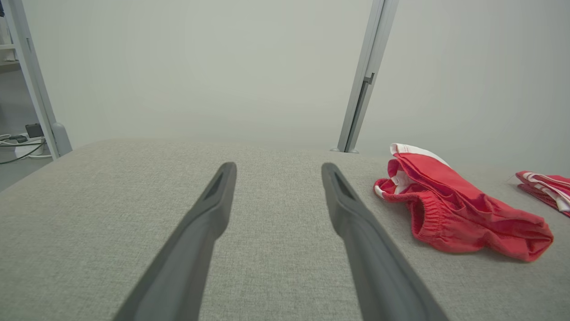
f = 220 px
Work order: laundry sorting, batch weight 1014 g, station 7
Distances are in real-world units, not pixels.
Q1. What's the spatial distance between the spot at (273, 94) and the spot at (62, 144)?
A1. 81.1 centimetres

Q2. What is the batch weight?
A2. 1014 g

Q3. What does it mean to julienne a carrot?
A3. Cut it into thin matchstick strips

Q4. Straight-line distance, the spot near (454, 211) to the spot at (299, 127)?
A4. 56.3 centimetres

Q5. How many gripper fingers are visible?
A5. There are two gripper fingers visible.

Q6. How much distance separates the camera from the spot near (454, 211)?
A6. 23.0 centimetres

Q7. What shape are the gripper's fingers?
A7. Long and narrow with rounded tips

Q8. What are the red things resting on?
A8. They are resting on a plain surface covered in greyish-beige fabric.

